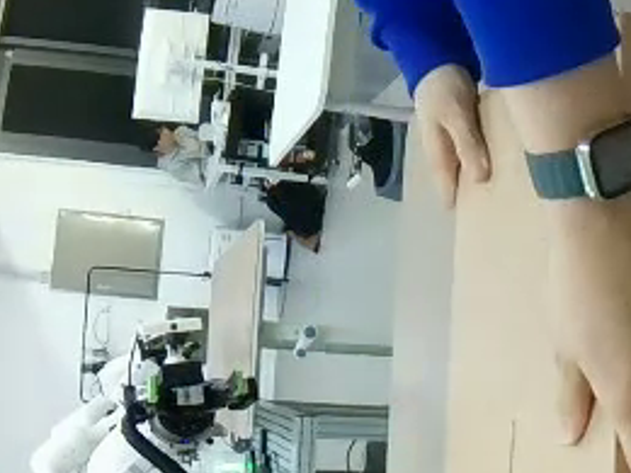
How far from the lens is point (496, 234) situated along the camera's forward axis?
25.31 inches

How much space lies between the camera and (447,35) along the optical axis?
0.738 m

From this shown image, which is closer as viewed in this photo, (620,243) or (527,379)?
(620,243)

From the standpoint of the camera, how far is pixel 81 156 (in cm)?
558.7

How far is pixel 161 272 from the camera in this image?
5.440 meters

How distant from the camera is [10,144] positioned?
5.585 metres

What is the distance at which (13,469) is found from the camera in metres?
5.197

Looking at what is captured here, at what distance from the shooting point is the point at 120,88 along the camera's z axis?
572.1 cm

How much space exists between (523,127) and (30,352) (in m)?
5.260

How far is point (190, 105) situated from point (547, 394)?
14.226ft

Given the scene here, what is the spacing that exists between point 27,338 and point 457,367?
5.023m

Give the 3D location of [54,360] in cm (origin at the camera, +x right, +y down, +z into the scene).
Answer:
(-164.1, 73.9, 529.5)

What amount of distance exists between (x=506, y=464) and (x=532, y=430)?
1.71 inches

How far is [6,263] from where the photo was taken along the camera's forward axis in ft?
17.497

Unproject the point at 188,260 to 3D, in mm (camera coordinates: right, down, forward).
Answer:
(-805, 145, 5499)

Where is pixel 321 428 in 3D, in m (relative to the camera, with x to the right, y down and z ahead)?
(0.010, 0.519, 2.356)

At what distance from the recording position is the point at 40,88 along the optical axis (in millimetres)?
5652

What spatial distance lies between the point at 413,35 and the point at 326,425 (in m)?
1.770
